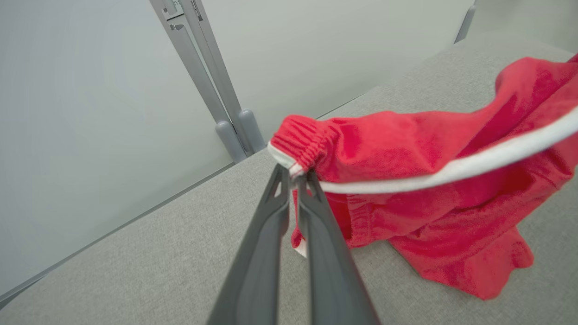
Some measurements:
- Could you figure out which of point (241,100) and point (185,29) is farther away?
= point (241,100)
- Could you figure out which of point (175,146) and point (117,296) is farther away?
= point (175,146)
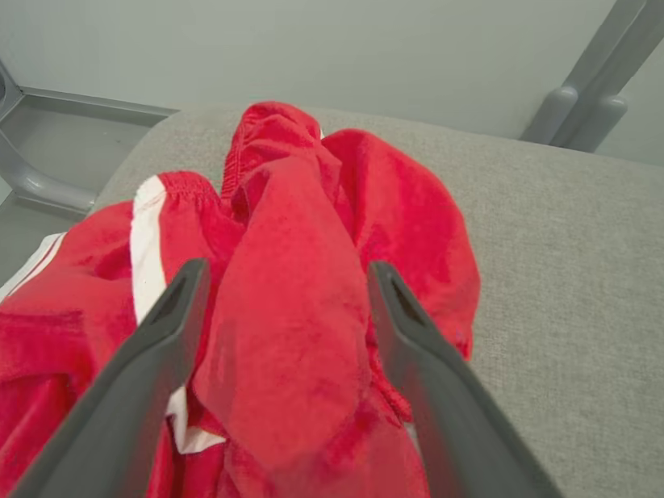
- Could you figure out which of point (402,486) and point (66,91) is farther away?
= point (66,91)
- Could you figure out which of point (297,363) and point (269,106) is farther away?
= point (269,106)
